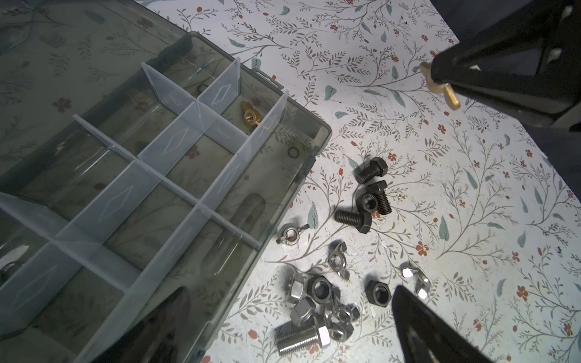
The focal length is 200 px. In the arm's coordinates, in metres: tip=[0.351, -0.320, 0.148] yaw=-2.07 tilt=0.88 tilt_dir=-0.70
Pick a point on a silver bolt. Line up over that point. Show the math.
Silver bolt: pixel (301, 338)
Going straight down, the gripper lands at: (261, 282)
Offset right in the picture: about 0.039 m
Offset up in the picture: about -0.045 m
Picture right, in the arm's axes = (cos(yaw), sin(yaw)) = (cos(-2.07), sin(-2.07)) = (-0.479, -0.878)
Picture up, in the arm's axes = (-sin(yaw), cos(yaw)) = (0.878, -0.479)
Move = offset right * picture right + offset up * picture up = 0.039 * (-0.479, -0.878) + (-0.045) * (0.878, -0.479) = (-0.058, -0.013) m
New position = tip + move = (0.351, -0.320) + (-0.058, -0.013) = (0.293, -0.333) m
Distance to move = sqrt((-0.058)^2 + (-0.013)^2) = 0.059 m
Lined up already (within 0.02 m)? 0.059 >= 0.02, so no
